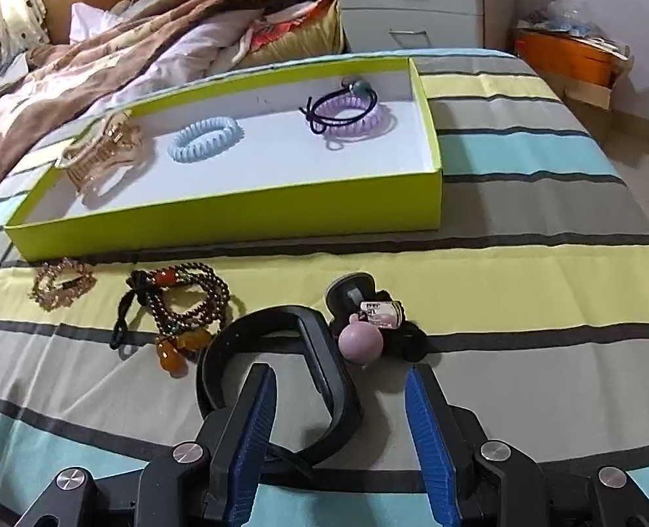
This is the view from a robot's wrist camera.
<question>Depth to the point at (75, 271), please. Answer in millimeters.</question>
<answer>212 mm.</answer>
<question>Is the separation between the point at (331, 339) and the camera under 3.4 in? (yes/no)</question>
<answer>No.</answer>
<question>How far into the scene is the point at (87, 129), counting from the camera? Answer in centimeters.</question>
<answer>29.7 cm.</answer>
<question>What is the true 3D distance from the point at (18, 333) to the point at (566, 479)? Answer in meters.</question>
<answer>0.266 m.</answer>
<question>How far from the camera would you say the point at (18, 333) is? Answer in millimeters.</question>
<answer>188 mm.</answer>
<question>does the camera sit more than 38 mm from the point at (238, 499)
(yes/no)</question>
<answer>Yes.</answer>
